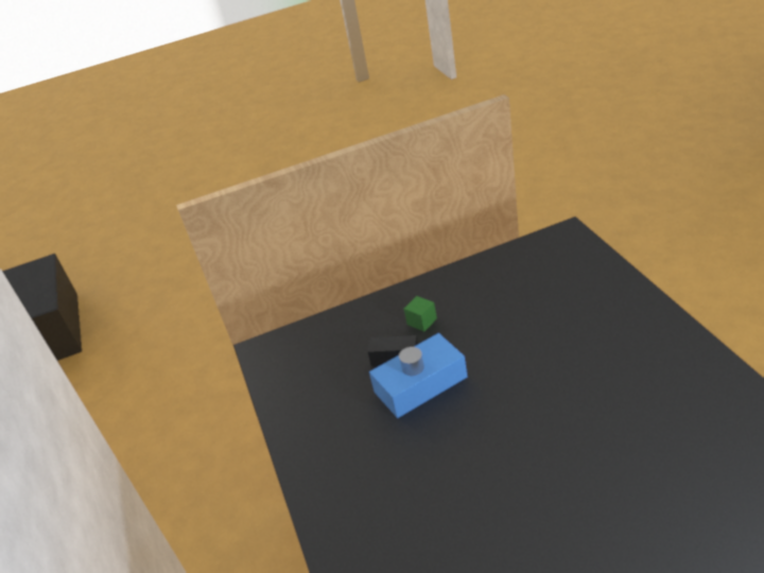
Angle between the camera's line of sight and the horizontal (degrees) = 38
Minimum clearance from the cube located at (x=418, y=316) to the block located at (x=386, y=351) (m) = 0.044
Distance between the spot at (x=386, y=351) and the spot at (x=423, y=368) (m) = 0.084
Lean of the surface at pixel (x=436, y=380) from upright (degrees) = 0
